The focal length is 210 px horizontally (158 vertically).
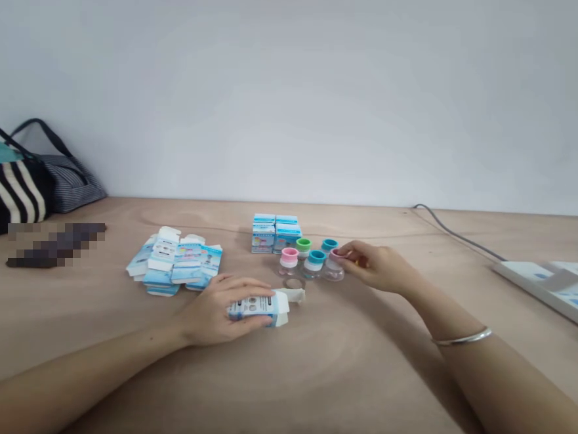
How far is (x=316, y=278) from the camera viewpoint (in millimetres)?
379

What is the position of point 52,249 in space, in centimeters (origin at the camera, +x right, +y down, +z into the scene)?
(-46.7, 8.6, 35.5)

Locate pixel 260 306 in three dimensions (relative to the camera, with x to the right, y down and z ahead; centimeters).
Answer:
(-3.8, 15.0, 26.6)

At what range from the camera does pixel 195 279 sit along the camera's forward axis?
0.999 ft

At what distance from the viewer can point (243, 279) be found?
0.277 m

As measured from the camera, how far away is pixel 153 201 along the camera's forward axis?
0.613 metres

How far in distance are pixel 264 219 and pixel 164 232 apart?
0.647 feet

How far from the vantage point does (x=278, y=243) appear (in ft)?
1.363

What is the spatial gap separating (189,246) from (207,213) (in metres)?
0.215

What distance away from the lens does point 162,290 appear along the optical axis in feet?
0.969

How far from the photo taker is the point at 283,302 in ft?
0.921

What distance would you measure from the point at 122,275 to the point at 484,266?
69.8 cm

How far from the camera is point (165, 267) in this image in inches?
12.08

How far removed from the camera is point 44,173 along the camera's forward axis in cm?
40.9

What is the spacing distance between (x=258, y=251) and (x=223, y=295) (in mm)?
189

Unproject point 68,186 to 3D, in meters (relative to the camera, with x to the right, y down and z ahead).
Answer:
(-0.546, -0.102, 0.449)

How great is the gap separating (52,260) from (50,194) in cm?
22.3
